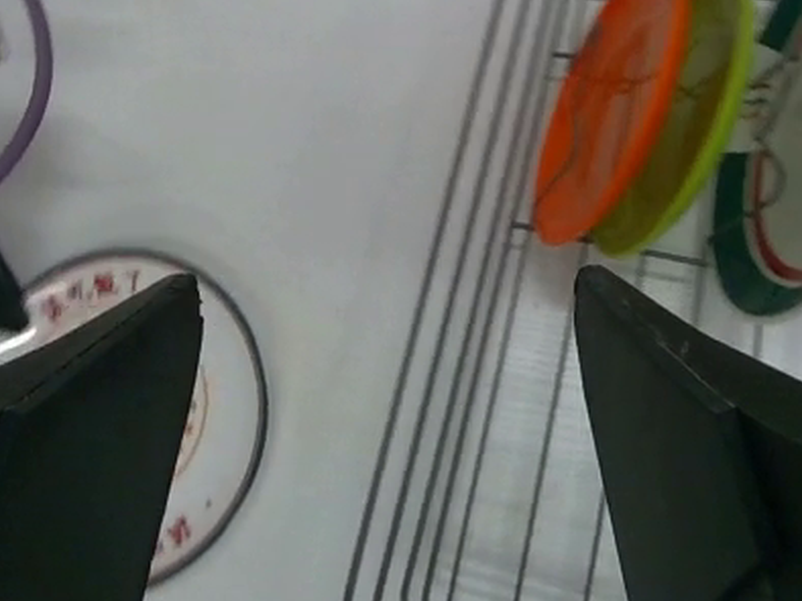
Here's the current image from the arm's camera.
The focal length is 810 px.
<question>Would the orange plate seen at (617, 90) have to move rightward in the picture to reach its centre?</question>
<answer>no</answer>
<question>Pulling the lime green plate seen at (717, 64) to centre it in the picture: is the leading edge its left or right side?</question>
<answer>left</answer>
